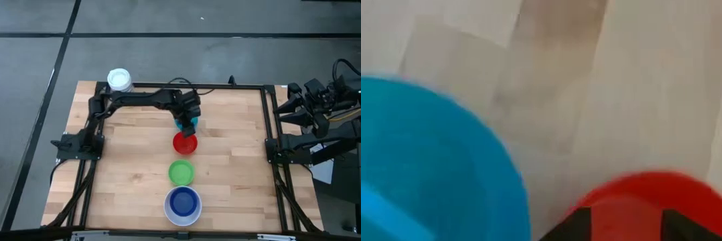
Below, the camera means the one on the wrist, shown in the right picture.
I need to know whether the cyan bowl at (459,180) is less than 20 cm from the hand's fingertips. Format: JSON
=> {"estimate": true}
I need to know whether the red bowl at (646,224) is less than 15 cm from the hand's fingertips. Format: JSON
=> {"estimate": true}
